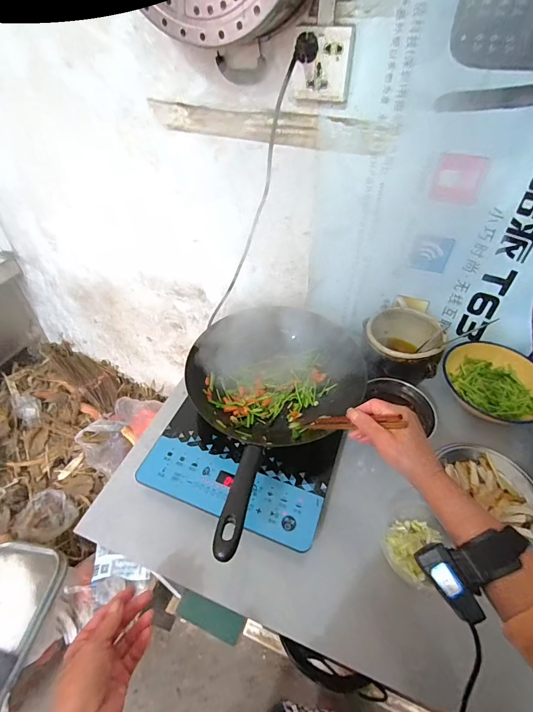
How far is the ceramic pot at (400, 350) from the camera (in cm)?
69.5
